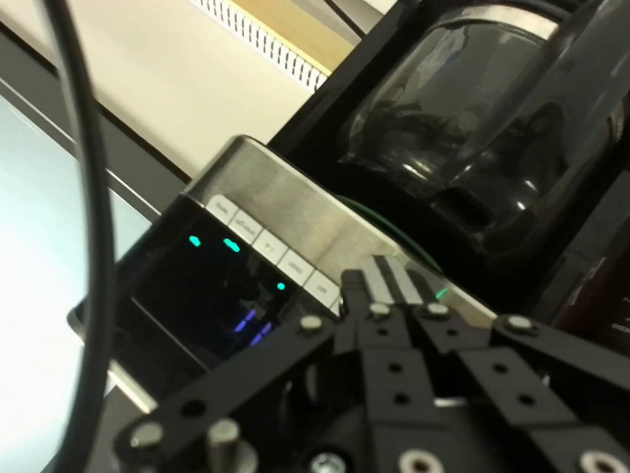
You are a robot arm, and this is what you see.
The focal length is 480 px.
Input: checking depth order, the surface at [538, 135] or the surface at [208, 403] nearer the camera?
Output: The surface at [208, 403]
Input: Can you tell me which is farther away, the surface at [522, 133] or the surface at [260, 188]?
Output: The surface at [260, 188]
Input: Identify whichever of the surface at [35, 288] and the surface at [372, 59] lies farther from the camera.
Output: The surface at [35, 288]
Input: Quick sanity check: the surface at [249, 94] more than 80 cm out from the camera? Reply YES or NO.
Output: NO
